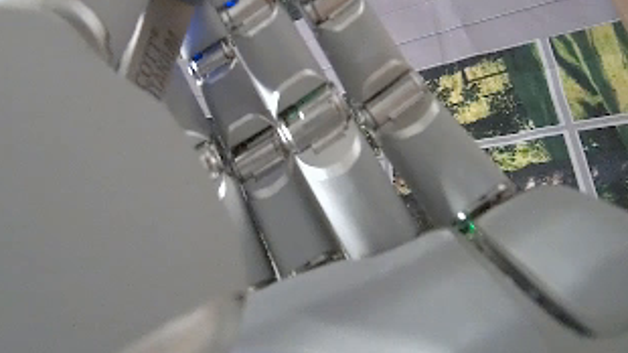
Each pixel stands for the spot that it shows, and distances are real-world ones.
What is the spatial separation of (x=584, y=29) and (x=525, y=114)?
0.397 feet

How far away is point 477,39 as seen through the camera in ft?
2.026

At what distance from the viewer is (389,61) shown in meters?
0.103

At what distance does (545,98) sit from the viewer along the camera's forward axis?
558mm

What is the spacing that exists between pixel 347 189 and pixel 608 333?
5.2cm

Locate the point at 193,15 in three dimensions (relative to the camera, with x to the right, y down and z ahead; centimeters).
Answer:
(-3.5, -4.2, 12.3)

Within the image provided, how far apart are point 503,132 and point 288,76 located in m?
0.515

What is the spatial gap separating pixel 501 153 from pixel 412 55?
0.580ft

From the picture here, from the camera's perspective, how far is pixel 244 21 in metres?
0.102

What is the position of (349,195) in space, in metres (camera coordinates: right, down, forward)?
(0.007, 0.004, 0.101)

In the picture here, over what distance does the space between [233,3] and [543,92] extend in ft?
1.781

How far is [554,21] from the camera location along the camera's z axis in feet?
1.932

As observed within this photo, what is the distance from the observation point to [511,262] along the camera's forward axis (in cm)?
6.8

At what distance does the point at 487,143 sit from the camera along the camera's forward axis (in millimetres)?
563

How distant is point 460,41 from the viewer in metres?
0.624

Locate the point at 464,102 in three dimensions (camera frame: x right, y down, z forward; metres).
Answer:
(0.186, -0.087, 0.591)

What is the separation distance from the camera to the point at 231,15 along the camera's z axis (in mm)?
103
